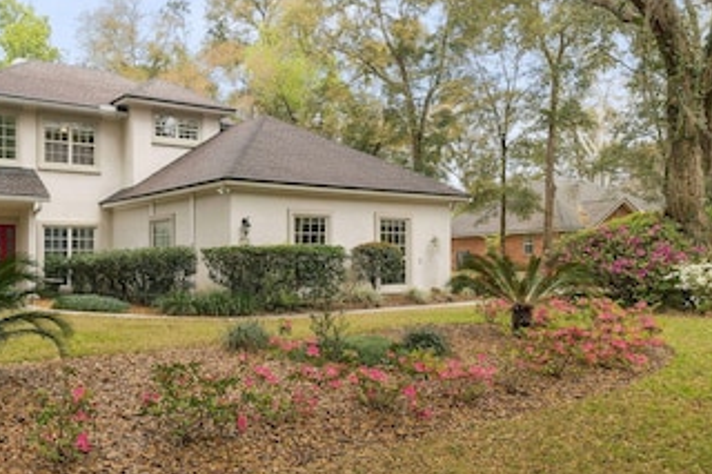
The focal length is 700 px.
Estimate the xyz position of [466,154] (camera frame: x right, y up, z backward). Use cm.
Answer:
(459, 371, -3186)

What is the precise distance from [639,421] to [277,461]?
2.93 m

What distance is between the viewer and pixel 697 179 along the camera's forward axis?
1492 cm

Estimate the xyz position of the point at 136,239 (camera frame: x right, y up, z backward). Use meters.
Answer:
(-5.68, -0.07, -17.59)

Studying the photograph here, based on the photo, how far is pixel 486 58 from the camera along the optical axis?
2900 centimetres

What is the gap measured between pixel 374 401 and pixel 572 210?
36438 mm

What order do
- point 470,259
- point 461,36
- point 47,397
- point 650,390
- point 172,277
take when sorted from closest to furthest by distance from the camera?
point 47,397, point 650,390, point 470,259, point 172,277, point 461,36

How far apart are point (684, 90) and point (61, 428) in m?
13.6

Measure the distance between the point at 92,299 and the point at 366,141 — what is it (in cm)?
1844

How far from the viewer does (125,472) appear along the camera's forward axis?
167 inches

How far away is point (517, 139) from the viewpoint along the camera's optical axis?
30400 millimetres

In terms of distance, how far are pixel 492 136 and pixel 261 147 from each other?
53.5ft

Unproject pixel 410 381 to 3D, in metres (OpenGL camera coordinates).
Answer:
(0.39, -1.15, -6.11)

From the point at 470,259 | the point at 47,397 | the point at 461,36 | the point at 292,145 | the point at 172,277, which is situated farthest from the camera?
the point at 461,36

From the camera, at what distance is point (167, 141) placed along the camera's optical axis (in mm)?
18818

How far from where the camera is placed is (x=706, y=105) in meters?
15.6

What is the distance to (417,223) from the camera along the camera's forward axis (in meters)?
18.6

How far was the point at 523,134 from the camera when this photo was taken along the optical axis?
30.2m

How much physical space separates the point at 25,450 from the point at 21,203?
1331cm

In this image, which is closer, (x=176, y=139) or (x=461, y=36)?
(x=176, y=139)

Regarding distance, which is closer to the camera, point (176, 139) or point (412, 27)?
point (176, 139)

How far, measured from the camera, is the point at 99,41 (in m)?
32.0

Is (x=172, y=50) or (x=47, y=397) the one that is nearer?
(x=47, y=397)
